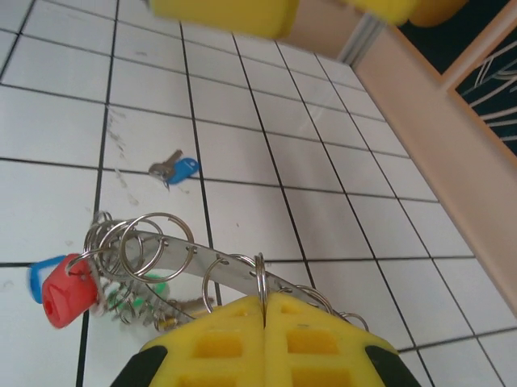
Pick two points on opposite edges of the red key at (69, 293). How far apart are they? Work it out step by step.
Actual span ≈ 2.1 cm
Opposite edges: (52, 271), (84, 311)
Span in the image = sqrt((84 - 52)^2 + (311 - 271)^2) = 51 px
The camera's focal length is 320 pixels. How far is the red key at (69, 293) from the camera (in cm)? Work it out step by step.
Depth = focal length * actual span / span in the image = 320 * 2.1 / 51 = 13.2 cm
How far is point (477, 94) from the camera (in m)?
0.524
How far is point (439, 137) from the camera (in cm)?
57.8
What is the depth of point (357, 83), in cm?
69.9
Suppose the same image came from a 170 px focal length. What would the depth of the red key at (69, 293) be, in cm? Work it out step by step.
Depth = focal length * actual span / span in the image = 170 * 2.1 / 51 = 7.0 cm
